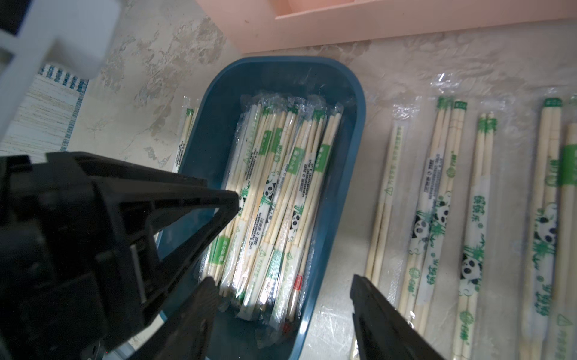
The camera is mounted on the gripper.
Counting only the direction the gripper points, the dark teal storage box located at 297,75 is ahead of the jaw tips by 14.7 centimetres.
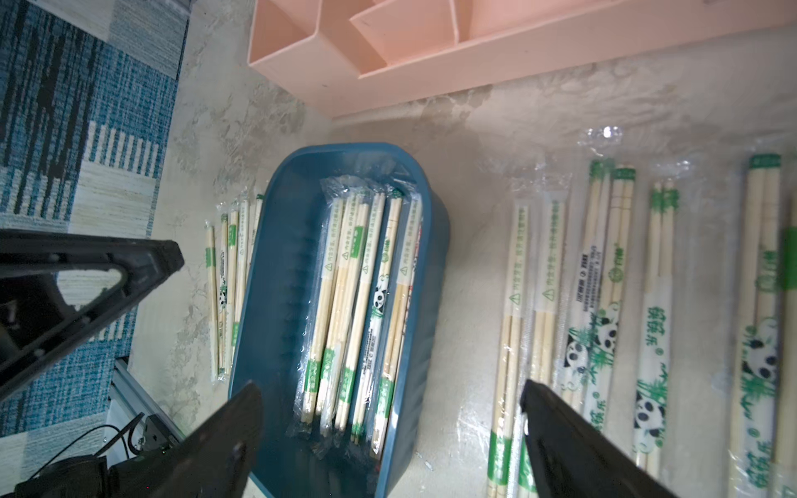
Counting only the direction the gripper points, the peach organizer located at 355,56 is ahead of the jaw tips by 19.2 centimetres.
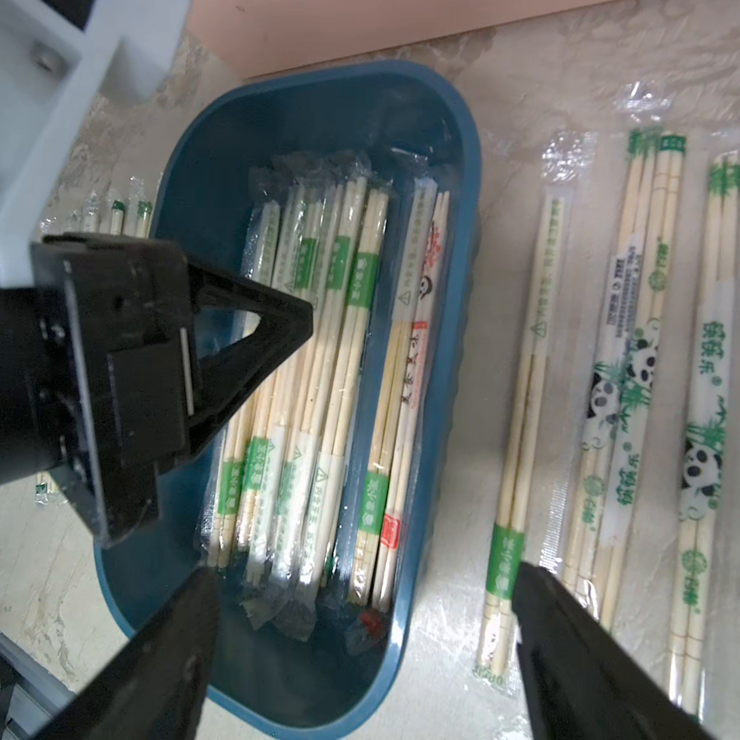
Counting only the direction the gripper points, the dark teal storage box located at 378,108 is ahead of the jaw tips by 15.2 centimetres.
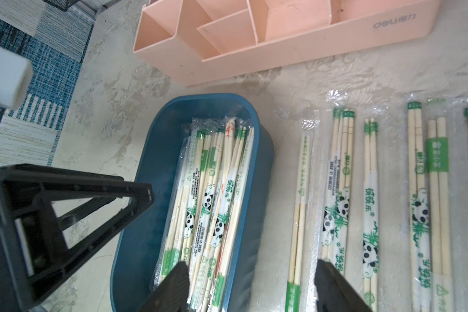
Counting only the direction the gripper points, the peach file organizer located at 251,19 is ahead of the jaw tips by 21.3 centimetres.
